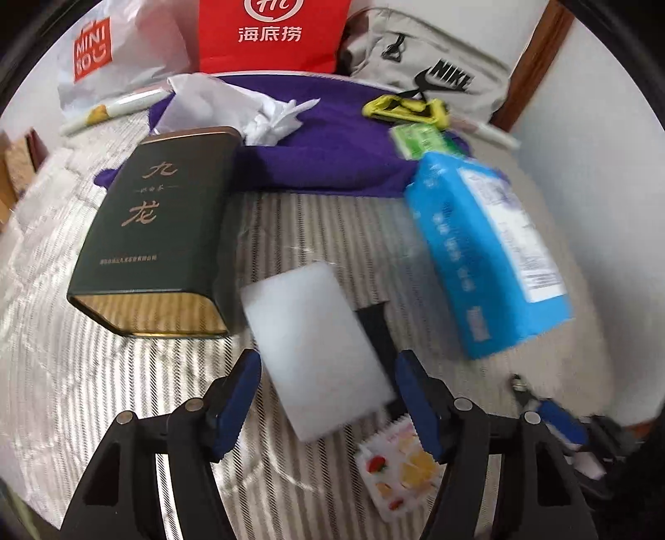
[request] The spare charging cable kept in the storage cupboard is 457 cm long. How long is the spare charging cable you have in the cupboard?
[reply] 457 cm
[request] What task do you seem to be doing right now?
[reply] I seem to be reaching down to grasp the plain white block between my gripper fingers.
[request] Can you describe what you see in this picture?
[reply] A two-fingered gripper is over a striped fabric surface holding a white block, a dark green tin, a blue box, a purple cloth and a small packet, with several bags behind them.
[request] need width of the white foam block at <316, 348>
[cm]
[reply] 4.9
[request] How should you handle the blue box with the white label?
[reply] Grip it gently across its narrower sides so that the packaging doesn't get crushed.
